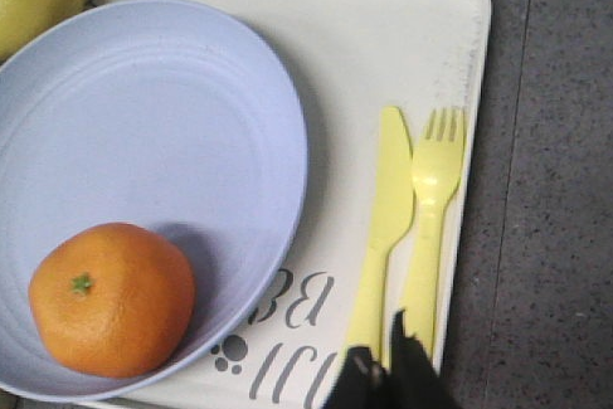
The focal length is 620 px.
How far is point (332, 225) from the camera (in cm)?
32.1
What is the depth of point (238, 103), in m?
0.358
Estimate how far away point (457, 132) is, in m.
0.314
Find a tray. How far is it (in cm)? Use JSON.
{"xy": [369, 35], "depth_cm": 35.1}
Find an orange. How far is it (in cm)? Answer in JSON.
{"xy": [111, 293], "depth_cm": 26.8}
